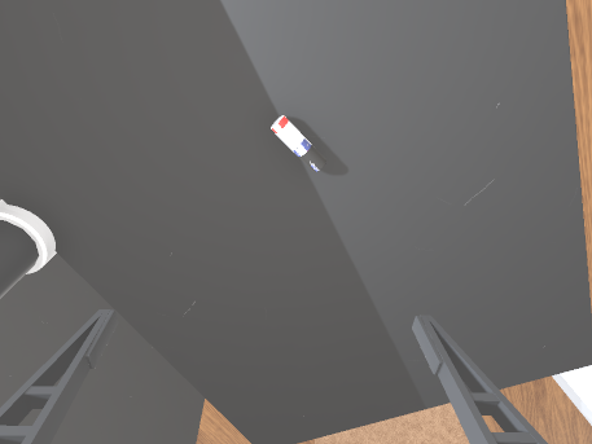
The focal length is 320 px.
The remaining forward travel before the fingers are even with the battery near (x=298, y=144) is 23.2 centimeters.
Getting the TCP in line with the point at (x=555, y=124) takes 28.9 centimeters right and 0.4 centimeters up.
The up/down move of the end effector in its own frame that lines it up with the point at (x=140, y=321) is 27.9 centimeters down.
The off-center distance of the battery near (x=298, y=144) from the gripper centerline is 2.8 centimeters right.
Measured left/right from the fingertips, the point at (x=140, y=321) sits 18.8 centimeters left.
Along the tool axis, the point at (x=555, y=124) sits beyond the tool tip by 24.9 centimeters.
